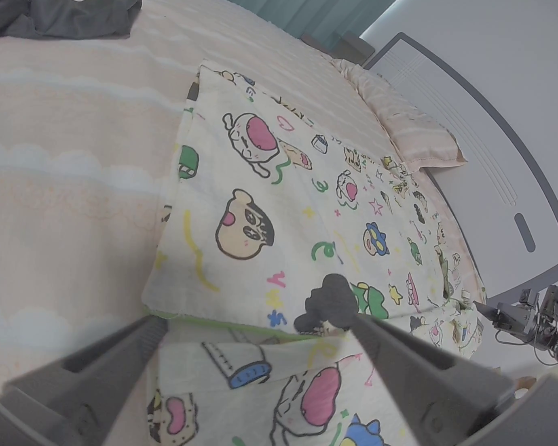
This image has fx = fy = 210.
(1) Depth to point (144, 160), please. (Unit: centimetres) Just the number.
Solution: 10.0
(2) Depth to point (390, 62), please. (Unit: centimetres) Just the number.
Solution: 98.1
(3) Depth to point (234, 339), please. (Unit: centimetres) Just the number.
Solution: 8.2
(4) Depth to point (394, 190), please. (Unit: centimetres) Just the number.
Solution: 36.0
(5) Depth to point (182, 353), please. (Unit: centimetres) Just the number.
Solution: 6.8
(6) Depth to point (296, 320), please. (Unit: centimetres) Just the number.
Solution: 10.4
(7) Give the depth of point (365, 276) relative to the camera. (Unit: centimetres) Just the number.
Solution: 17.8
